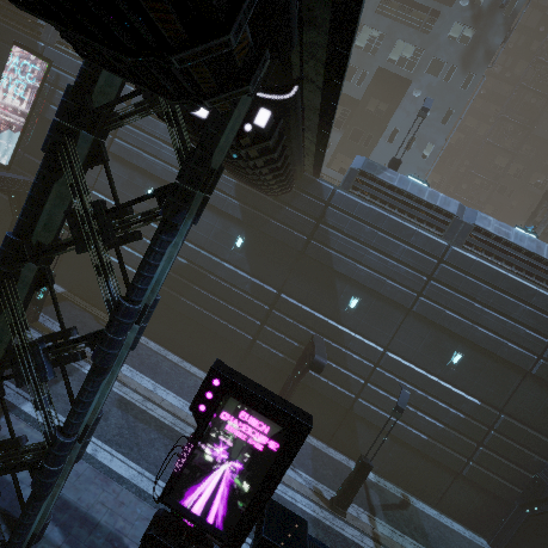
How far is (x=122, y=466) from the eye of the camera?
12.1m

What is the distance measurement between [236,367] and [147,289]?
14.8m

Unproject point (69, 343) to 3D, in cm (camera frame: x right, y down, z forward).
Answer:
(-391, 132, 694)

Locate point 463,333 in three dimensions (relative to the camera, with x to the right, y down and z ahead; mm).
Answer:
(8940, 2815, 19631)

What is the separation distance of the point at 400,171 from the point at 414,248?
15.4 m

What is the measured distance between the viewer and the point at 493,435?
20047 millimetres

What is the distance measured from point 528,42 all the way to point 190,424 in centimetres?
6440

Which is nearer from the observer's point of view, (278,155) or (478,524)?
(278,155)

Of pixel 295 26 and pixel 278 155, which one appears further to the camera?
pixel 278 155

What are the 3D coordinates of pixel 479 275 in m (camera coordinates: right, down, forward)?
(9.52, 0.01, 19.28)

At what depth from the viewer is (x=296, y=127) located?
970 cm

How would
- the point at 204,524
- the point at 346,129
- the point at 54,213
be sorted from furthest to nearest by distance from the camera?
1. the point at 346,129
2. the point at 204,524
3. the point at 54,213

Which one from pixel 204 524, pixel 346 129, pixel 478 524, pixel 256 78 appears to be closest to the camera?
pixel 256 78

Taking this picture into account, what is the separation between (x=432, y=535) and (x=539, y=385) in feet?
28.0

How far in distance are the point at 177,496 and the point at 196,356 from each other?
13.1 meters

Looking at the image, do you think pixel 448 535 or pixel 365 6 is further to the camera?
pixel 365 6

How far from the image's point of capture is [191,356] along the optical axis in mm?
21049

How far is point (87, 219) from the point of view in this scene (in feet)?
21.6

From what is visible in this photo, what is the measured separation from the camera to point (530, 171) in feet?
182

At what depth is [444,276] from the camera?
19406mm

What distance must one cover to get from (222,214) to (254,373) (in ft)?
28.6

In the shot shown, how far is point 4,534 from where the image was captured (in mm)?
8404

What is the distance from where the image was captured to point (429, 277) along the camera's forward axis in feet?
65.2
